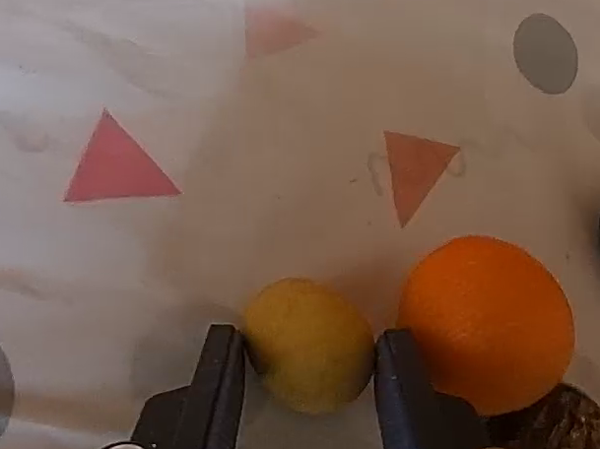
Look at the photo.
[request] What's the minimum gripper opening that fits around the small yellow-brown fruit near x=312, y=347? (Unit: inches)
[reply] 0.9
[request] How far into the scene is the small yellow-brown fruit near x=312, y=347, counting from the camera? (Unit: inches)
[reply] 4.3
